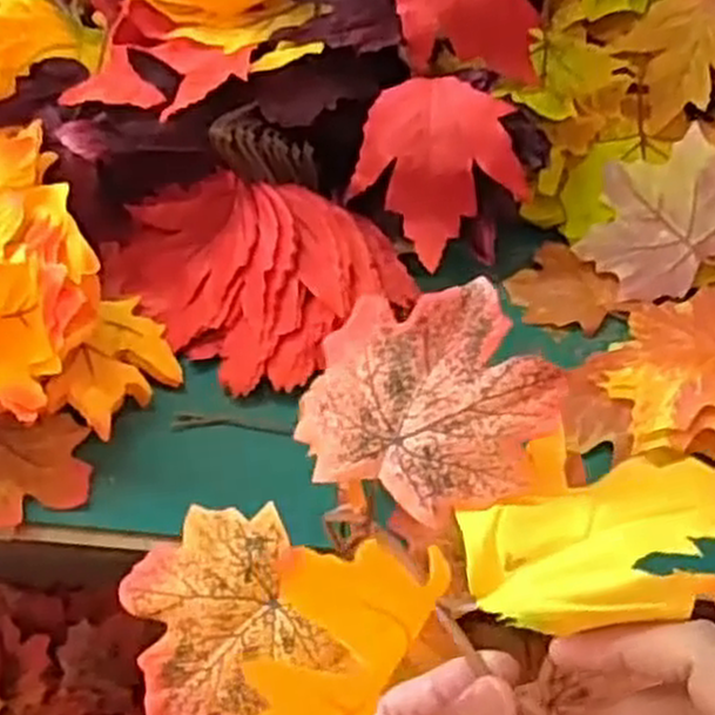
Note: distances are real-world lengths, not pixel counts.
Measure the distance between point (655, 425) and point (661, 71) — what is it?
207 mm

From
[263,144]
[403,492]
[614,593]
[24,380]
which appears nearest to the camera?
[614,593]

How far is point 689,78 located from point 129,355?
0.33m

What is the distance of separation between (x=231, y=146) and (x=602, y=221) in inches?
7.98

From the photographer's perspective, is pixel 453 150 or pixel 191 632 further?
pixel 453 150

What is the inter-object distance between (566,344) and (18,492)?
278mm

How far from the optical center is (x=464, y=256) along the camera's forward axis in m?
0.50

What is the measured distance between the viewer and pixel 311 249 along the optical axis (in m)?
0.47

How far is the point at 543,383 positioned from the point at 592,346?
0.21 meters

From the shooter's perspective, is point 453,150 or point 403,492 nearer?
point 403,492

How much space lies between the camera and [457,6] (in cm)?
47.3

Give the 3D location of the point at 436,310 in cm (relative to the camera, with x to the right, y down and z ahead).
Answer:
(2.6, -1.6, 30.7)

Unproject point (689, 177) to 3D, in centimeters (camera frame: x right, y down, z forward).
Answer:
(17.8, -9.6, 48.9)

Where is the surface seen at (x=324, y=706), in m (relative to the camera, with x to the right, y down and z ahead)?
(-0.008, 0.082, 0.215)

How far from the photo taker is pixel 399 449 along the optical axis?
29.3 cm

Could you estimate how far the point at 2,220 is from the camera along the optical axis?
0.43 m

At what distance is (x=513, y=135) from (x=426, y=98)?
0.05 m

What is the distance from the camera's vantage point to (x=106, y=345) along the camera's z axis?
1.547ft

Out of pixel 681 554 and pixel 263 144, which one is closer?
pixel 681 554

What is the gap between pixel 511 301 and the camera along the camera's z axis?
0.50 meters

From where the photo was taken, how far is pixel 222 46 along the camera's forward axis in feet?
1.58

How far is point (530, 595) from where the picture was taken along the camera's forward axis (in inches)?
10.08

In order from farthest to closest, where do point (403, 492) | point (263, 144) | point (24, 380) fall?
point (263, 144) > point (24, 380) > point (403, 492)
